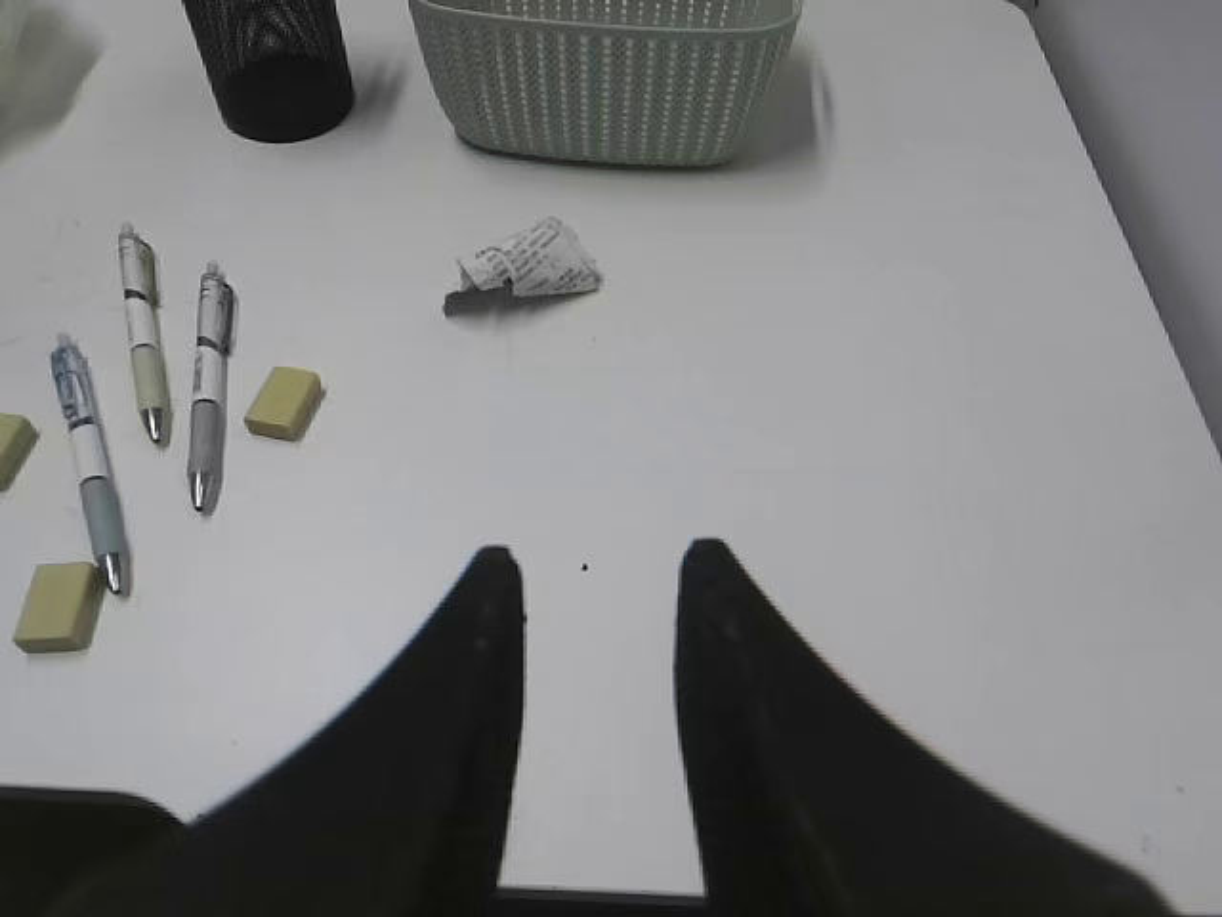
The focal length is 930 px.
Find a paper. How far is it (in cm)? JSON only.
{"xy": [541, 258], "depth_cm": 44.0}
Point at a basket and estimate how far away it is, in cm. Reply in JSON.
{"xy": [587, 81], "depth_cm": 45.8}
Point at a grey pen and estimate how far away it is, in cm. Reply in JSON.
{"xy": [73, 386], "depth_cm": 40.6}
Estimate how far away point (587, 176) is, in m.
0.506
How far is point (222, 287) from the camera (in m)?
0.445
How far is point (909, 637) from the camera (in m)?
0.349
